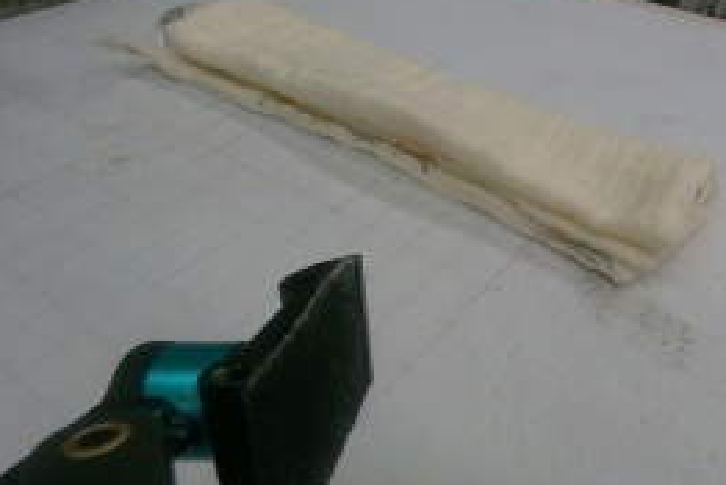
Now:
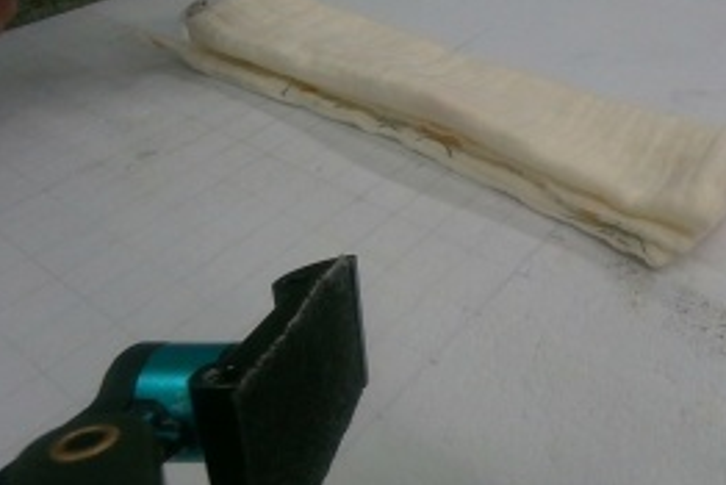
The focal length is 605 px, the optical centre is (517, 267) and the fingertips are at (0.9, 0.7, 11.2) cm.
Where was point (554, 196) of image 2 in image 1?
[526, 213]
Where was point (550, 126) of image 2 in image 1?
[523, 146]
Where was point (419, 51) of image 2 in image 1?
[397, 68]
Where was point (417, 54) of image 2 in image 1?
[394, 70]
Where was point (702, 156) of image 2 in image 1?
[666, 179]
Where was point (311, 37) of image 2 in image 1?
[289, 50]
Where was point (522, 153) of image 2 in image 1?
[496, 172]
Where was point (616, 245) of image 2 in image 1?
[584, 262]
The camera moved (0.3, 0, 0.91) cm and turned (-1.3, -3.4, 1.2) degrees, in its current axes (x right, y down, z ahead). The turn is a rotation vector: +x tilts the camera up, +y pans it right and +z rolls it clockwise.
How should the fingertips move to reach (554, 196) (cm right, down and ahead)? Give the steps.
Same point in image 1: (526, 213)
Lens distortion: small
Without the rotation = (526, 213) rotated by (1.3, 3.4, -1.2) degrees = (561, 198)
Parallax in x = 561 - 554 = 7 px, too small to triangulate
Estimated depth ~ 23.6 cm
Right of the camera = (x - centre x) * depth / focal length = (554 - 517) * 23.6 / 605 = 1.4 cm
Down from the camera = (y - centre y) * depth / focal length = (196 - 267) * 23.6 / 605 = -2.8 cm
From the fingertips = (right, down, depth) - fingertips = (1.4, -2.8, 23.6) - (0.9, 0.7, 11.2) = (0.5, -3.5, 12.4) cm
Between the fingers? no
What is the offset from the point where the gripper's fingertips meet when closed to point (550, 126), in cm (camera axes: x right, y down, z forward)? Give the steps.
Same point in image 1: (523, 146)
Lens distortion: small
Without the rotation = (523, 146) rotated by (1.3, 3.4, -1.2) degrees = (556, 131)
Parallax in x = 556 - 550 = 6 px, too small to triangulate
Estimated depth ~ 24.6 cm
Right of the camera = (x - centre x) * depth / focal length = (550 - 517) * 24.6 / 605 = 1.3 cm
Down from the camera = (y - centre y) * depth / focal length = (126 - 267) * 24.6 / 605 = -5.7 cm
From the fingertips = (right, down, depth) - fingertips = (1.3, -5.7, 24.6) - (0.9, 0.7, 11.2) = (0.4, -6.4, 13.4) cm
Between the fingers? no
